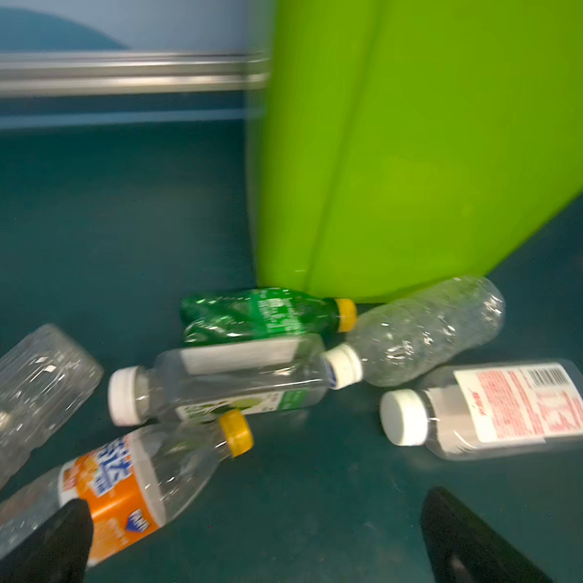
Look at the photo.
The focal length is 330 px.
<question>Swiping on a touchscreen showing this image from the white-capped bottle near column 476, row 411 straight over to the green bottle near column 253, row 314, would the swipe go right or left?</question>
<answer>left</answer>
<question>To keep clear of the white-capped bottle near column 476, row 411, which way should the gripper head, left or right, from the camera's view?</question>
<answer>left</answer>
